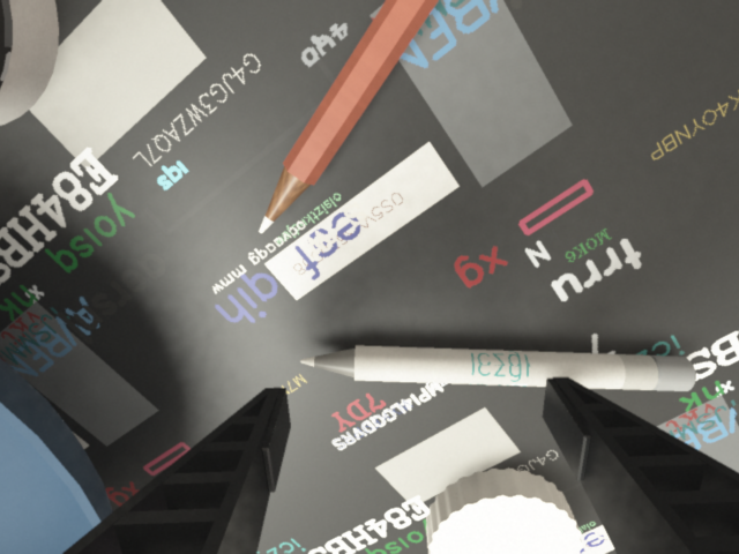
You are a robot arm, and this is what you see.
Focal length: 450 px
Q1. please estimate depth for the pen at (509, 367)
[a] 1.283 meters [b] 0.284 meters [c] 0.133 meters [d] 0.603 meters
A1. [c]

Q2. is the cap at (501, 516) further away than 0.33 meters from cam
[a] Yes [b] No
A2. [b]

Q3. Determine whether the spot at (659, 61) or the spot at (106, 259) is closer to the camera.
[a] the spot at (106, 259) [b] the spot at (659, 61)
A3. [b]

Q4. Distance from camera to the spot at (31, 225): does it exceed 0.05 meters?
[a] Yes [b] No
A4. [a]

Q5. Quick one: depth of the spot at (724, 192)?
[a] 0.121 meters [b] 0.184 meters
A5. [a]

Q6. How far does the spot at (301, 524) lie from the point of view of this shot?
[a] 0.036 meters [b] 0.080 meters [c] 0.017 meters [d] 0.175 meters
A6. [d]

